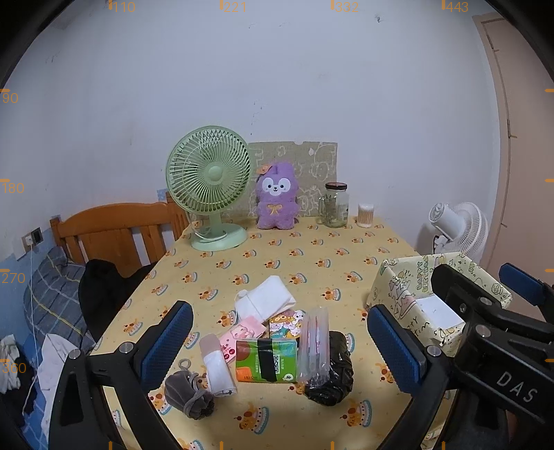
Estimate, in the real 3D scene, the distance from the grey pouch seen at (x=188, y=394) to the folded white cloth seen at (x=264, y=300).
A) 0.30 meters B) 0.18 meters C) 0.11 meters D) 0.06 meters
B
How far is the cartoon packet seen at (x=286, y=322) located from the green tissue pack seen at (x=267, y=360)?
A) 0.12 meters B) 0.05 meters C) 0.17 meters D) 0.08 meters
D
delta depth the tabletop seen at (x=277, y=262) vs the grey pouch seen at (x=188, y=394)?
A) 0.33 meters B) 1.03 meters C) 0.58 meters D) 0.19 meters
A
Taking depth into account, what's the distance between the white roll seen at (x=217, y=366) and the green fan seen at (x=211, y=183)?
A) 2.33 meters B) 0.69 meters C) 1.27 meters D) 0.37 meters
D
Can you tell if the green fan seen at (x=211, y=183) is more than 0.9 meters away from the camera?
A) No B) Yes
A
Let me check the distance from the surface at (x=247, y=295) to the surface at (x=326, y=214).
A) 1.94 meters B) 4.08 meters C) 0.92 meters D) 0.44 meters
D
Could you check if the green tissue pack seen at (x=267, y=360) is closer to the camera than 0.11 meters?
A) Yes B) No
B
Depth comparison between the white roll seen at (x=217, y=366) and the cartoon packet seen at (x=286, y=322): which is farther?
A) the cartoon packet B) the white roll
A
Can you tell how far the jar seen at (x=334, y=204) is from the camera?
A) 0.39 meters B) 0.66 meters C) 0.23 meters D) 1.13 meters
B
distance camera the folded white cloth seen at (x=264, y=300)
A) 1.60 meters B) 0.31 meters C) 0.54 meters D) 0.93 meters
B
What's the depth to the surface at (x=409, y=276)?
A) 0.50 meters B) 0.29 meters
B
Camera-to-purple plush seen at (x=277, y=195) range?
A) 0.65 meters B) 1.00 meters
A
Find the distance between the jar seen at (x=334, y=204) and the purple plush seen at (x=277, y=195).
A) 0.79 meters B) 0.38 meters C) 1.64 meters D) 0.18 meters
D
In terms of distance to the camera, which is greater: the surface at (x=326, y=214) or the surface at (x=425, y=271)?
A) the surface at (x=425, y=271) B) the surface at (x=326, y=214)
B
